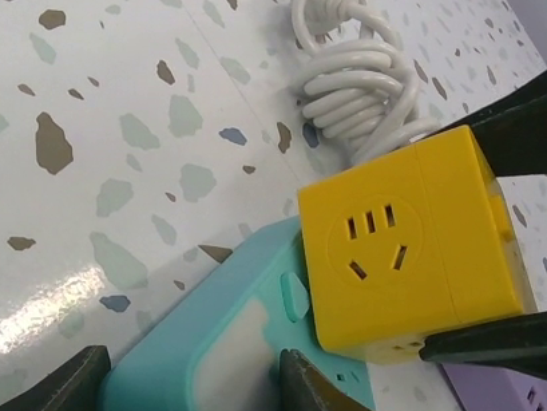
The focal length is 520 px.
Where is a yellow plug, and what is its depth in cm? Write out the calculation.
Pixel: (413, 257)
Endpoints: (310, 291), (507, 213)
Span in pixels = sqrt((507 - 310)^2 + (291 - 213)^2) = 212 px
True span: about 6.2 cm
Distance = focal length * true span / span in pixels = 520 * 6.2 / 212 = 15.2 cm
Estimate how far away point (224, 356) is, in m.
0.129
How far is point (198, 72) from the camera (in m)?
0.250
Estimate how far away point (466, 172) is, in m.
0.151
